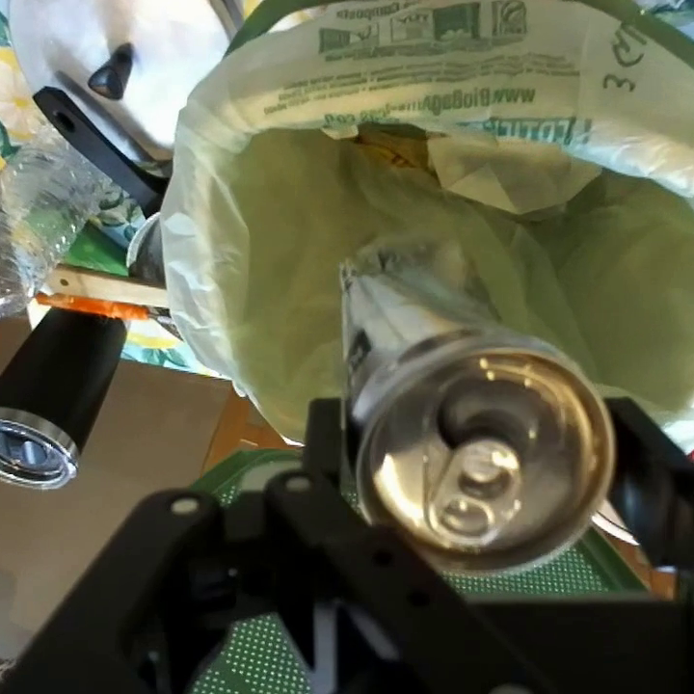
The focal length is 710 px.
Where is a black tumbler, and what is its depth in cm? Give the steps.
Position in the image: (26, 432)
Edge pixels: (7, 481), (73, 311)
Size in pixels = sqrt((73 - 7)^2 + (481 - 311)^2) = 182 px
True size ≈ 15.1 cm
Distance from the camera = focal length * true size / size in pixels = 710 * 15.1 / 182 = 58.9 cm
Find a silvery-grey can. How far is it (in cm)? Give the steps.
Position in the image: (484, 466)
Edge pixels: (348, 415), (599, 397)
Size in pixels = sqrt((599 - 348)^2 + (415 - 397)^2) = 252 px
True size ≈ 5.2 cm
Distance from the camera = focal length * true size / size in pixels = 710 * 5.2 / 252 = 14.7 cm
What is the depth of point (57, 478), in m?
0.585
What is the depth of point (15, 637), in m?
1.292
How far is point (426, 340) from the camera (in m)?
0.154
